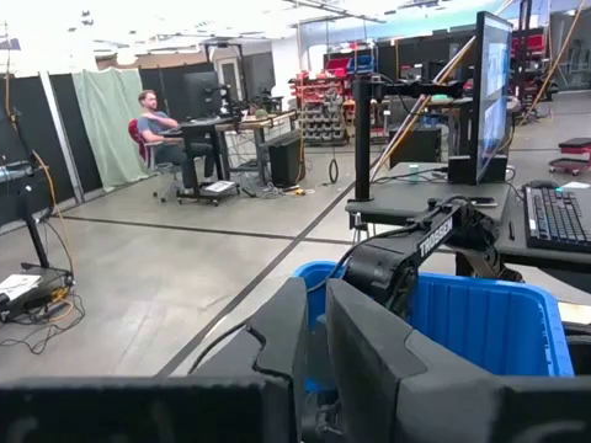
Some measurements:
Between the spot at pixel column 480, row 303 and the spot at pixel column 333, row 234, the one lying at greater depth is the spot at pixel column 333, row 234.
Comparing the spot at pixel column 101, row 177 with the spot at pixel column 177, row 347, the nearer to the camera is the spot at pixel column 177, row 347.
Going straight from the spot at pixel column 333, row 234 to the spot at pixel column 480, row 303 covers 2.5 meters.
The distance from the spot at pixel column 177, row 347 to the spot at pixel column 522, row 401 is 2.4 meters.
